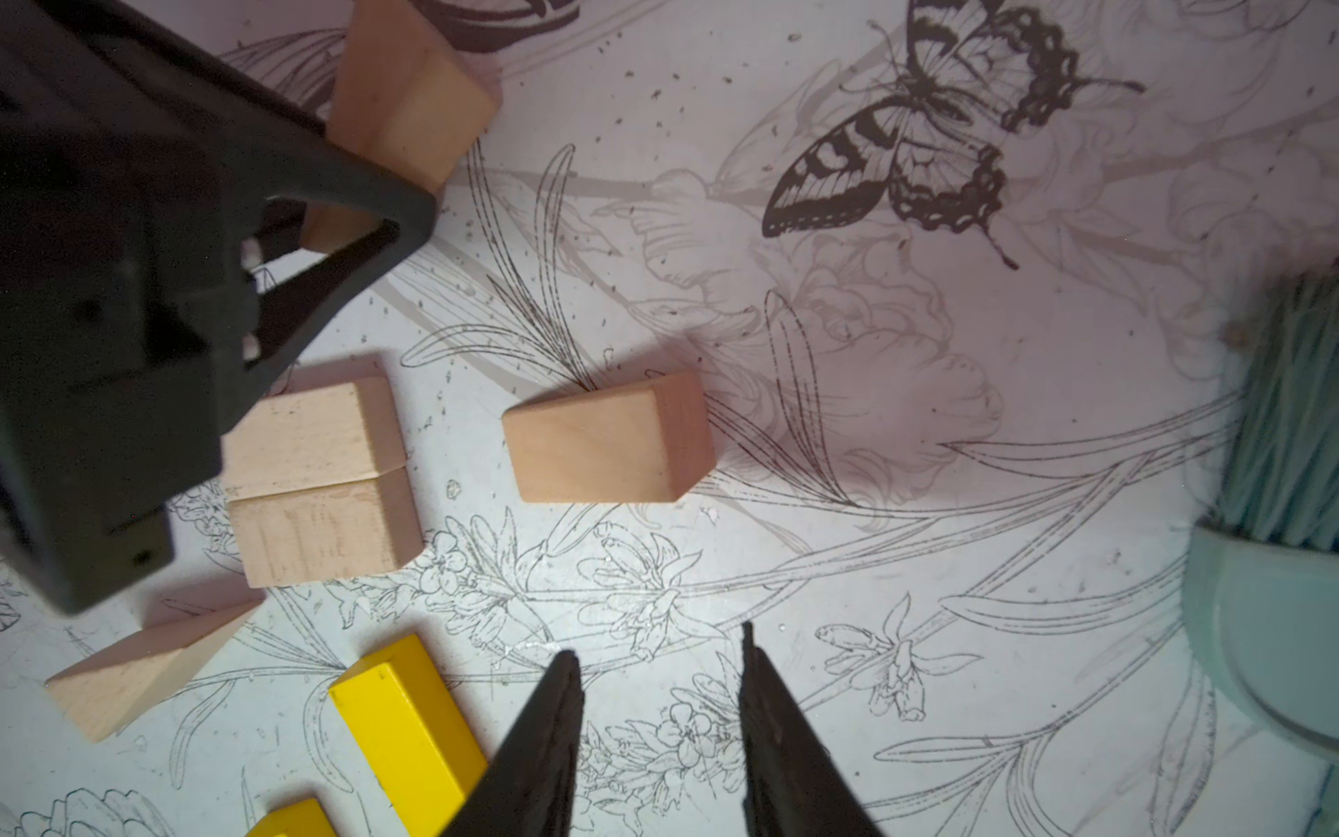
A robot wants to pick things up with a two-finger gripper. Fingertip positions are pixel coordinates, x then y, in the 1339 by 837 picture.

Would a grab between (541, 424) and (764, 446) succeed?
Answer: No

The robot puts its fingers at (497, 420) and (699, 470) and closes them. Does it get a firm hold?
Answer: No

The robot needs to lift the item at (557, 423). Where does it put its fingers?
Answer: [[582, 352], [620, 529]]

